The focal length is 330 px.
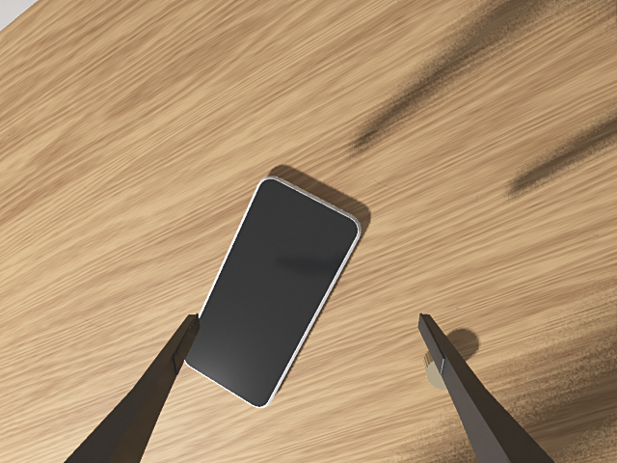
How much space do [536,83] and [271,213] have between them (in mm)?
172

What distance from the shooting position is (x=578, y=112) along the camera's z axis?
0.606ft

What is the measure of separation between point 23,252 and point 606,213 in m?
0.413

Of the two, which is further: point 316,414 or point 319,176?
point 316,414

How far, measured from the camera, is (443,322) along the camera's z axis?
0.699 feet

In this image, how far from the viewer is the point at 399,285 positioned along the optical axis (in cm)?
21.6

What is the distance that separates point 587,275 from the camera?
0.635 feet

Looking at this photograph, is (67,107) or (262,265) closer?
(262,265)

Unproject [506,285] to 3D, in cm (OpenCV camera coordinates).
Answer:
(12.1, 3.3, 20.3)

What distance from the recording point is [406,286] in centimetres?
21.5

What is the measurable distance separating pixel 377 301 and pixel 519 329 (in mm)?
87

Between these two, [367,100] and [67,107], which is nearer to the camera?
[367,100]

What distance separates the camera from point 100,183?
251 millimetres

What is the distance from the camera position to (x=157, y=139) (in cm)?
23.7

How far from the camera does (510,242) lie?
0.200 m

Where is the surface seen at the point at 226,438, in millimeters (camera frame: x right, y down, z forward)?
(-64, 160, 256)

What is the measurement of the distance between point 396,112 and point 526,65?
74mm

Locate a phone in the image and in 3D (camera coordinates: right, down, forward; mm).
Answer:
[271,288], at (-25, 39, 225)
